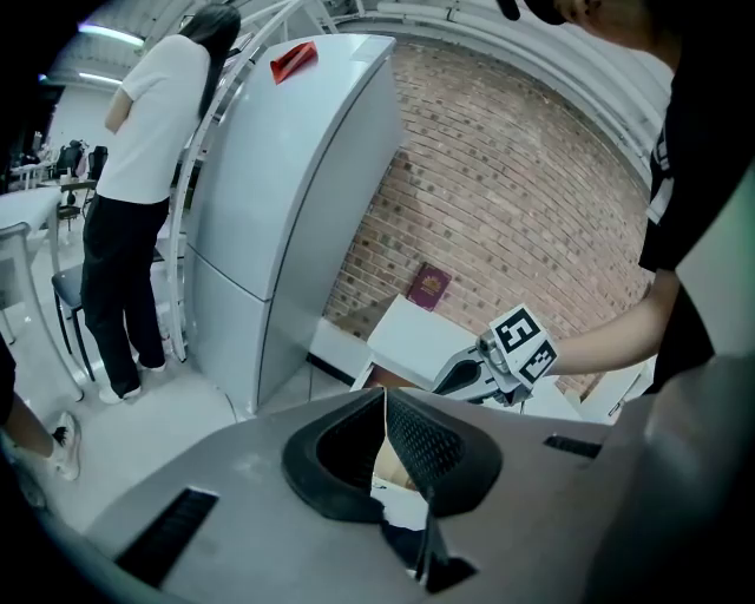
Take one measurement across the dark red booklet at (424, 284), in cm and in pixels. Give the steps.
Actual size ≈ 16.2 cm
Edge pixels: (414, 279), (441, 294)
Size in the image = sqrt((441 - 414)^2 + (294 - 279)^2) = 31 px
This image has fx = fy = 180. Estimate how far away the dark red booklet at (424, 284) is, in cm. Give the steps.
Depth = focal length * actual size / size in the image = 180 * 16.2 / 31 = 94.1 cm
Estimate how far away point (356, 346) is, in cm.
114.6
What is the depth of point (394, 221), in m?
0.916
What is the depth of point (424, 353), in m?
0.523
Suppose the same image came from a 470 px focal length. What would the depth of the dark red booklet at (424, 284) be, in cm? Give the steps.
Depth = focal length * actual size / size in the image = 470 * 16.2 / 31 = 245.6 cm
